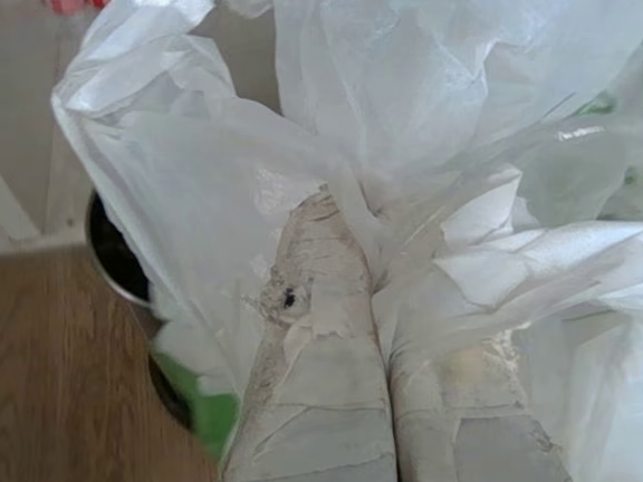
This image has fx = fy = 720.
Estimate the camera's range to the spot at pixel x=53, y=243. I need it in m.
I'd estimate 0.93m.

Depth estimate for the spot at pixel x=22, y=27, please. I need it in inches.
It's roughly 38in from the lens.

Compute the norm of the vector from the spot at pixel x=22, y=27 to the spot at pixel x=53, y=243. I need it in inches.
It comes to 12in.

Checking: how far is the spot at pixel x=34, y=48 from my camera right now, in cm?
I'd estimate 100cm.

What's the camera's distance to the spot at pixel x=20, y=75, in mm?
935mm or so.

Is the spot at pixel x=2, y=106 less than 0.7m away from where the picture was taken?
No

